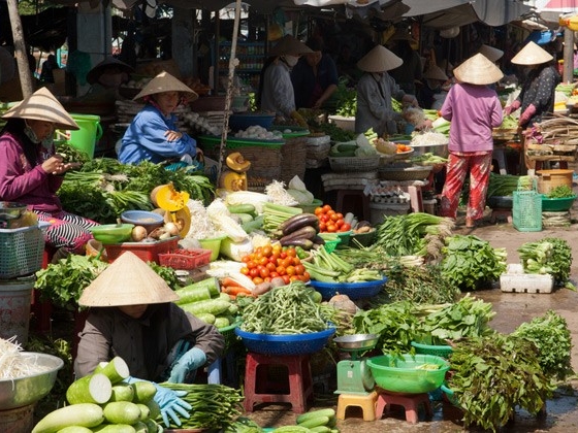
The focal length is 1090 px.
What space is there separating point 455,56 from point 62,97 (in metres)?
17.6

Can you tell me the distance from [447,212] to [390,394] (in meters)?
7.53

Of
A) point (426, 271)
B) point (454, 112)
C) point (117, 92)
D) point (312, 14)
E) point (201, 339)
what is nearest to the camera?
point (201, 339)

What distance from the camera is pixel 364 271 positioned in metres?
8.79

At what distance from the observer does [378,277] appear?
8.74 meters

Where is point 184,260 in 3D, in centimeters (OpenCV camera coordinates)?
(-73, 31, 762)

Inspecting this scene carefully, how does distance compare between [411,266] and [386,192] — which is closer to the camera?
[411,266]

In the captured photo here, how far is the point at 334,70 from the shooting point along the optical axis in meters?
17.6

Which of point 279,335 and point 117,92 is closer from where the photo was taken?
point 279,335

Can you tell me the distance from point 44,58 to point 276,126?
19.7 m

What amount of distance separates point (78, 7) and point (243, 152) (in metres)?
5.08

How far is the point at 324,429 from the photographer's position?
6211mm

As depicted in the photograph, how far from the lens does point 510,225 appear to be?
574 inches

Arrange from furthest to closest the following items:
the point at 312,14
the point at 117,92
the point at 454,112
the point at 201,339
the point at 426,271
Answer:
the point at 312,14 → the point at 454,112 → the point at 117,92 → the point at 426,271 → the point at 201,339

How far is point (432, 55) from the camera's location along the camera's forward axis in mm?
23903

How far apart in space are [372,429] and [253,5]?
8.57 meters

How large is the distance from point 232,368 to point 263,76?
26.6 ft

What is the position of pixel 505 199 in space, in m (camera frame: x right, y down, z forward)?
(2.96, -0.23, 14.87)

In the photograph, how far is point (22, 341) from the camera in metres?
6.47

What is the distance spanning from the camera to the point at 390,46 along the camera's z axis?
21795 millimetres

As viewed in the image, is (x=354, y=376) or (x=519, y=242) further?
(x=519, y=242)

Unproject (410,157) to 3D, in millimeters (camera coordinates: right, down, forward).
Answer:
(1577, -772, 14116)

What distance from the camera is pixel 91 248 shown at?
7.49 metres
